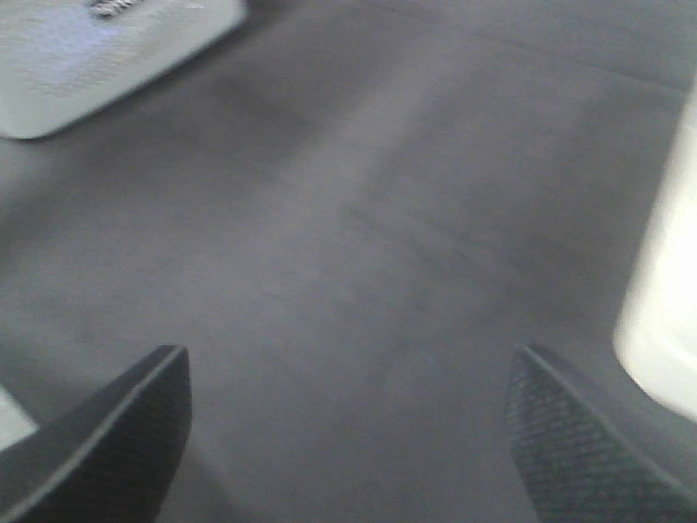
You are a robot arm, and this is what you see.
(1) What distance separates the black table covering at [359, 240] from the camera? (Unit: mm) Reply in plain English.
Solution: Looking through the camera, the black table covering at [359, 240] is about 465 mm away.
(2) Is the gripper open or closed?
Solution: The gripper is open.
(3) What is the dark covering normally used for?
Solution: It is normally used to cover and protect a surface.
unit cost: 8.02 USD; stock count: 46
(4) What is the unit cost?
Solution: 8.02 USD
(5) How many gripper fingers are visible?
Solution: Two fingers.
(6) Does the camera see point [11, 355] from a shorter distance than point [635, 137]? Answer yes or no.
Solution: yes
